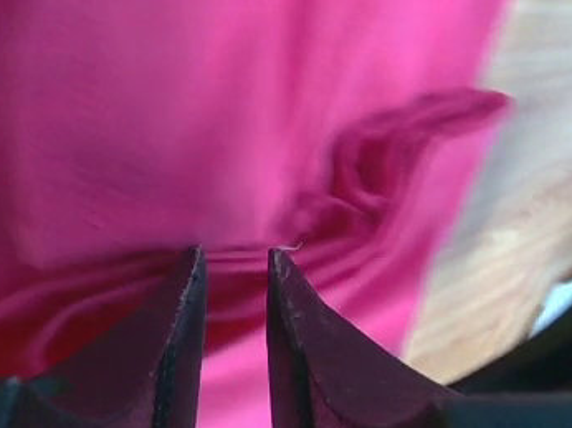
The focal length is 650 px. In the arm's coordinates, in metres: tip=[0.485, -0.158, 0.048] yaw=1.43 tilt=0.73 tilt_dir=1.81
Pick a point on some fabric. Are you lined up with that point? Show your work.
Fabric: pixel (197, 5)
Going straight down, the gripper lands at: (179, 218)
Offset right in the picture ≈ 0.009 m
Offset up in the picture ≈ 0.053 m
Picture right, in the arm's axes = (cos(yaw), sin(yaw)) = (cos(1.43), sin(1.43)) = (0.140, 0.990)
Picture up, in the arm's axes = (-sin(yaw), cos(yaw)) = (-0.990, 0.140)
Move = offset right * picture right + offset up * picture up = 0.009 * (0.140, 0.990) + 0.053 * (-0.990, 0.140) = (-0.051, 0.016) m
Target = tip + move = (0.485, -0.158) + (-0.051, 0.016) = (0.434, -0.142) m
Length of the move = sqrt((-0.051)^2 + 0.016^2) = 0.053 m
Lined up (within 0.02 m)? 0.053 >= 0.02, so no
